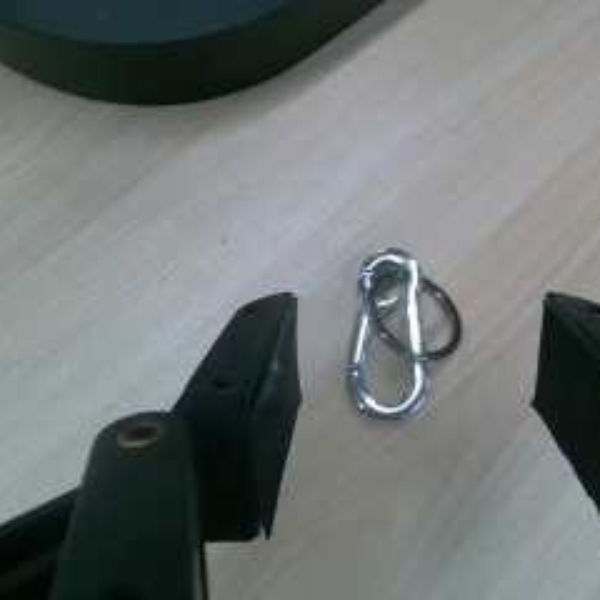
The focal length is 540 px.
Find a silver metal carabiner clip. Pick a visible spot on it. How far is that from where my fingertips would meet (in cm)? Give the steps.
Where the fingertips would meet: pixel (414, 336), depth ≈ 11.4 cm
Silver metal carabiner clip: pixel (391, 263), depth ≈ 16.3 cm
Ahead = object depth − fingertip depth = 16.3 − 11.4 = 4.9 cm
Right of the fingertips ≈ -0.3 cm
Down from the fingertips ≈ -1.8 cm
Total distance = √(ahead² + right² + down²) = √(4.9² + (-0.3)² + (-1.8)²) = 5.2 cm
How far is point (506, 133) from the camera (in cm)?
17.8
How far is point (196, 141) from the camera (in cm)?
16.3
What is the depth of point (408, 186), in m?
0.17
